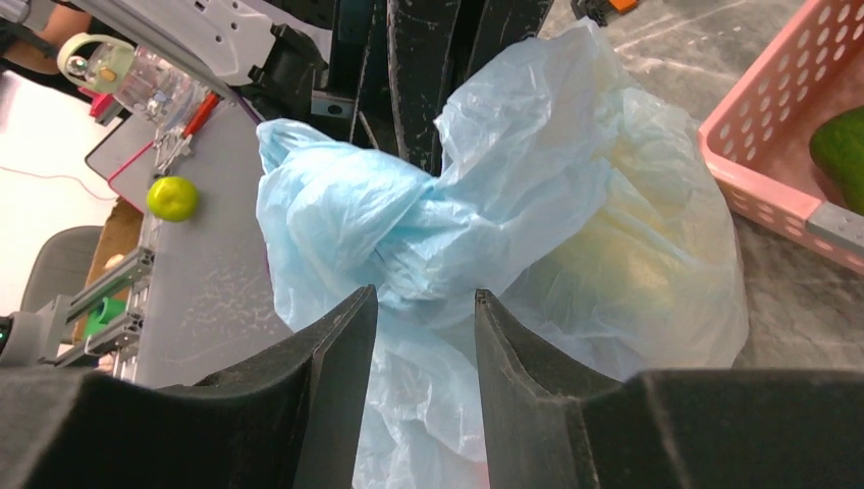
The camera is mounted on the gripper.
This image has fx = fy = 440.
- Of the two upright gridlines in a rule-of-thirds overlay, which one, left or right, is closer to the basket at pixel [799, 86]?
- right
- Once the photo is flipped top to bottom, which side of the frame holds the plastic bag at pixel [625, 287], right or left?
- right
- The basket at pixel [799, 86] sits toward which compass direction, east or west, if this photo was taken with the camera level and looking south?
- west
